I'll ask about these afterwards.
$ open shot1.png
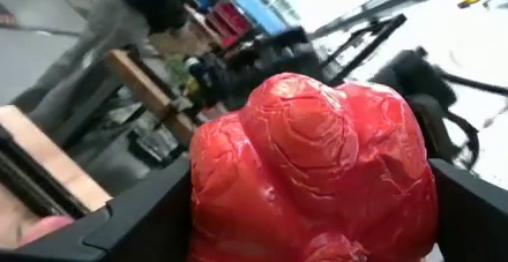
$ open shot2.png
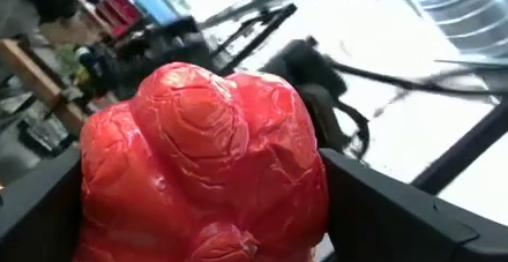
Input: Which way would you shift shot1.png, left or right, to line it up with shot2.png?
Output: left
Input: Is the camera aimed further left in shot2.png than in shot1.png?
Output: no
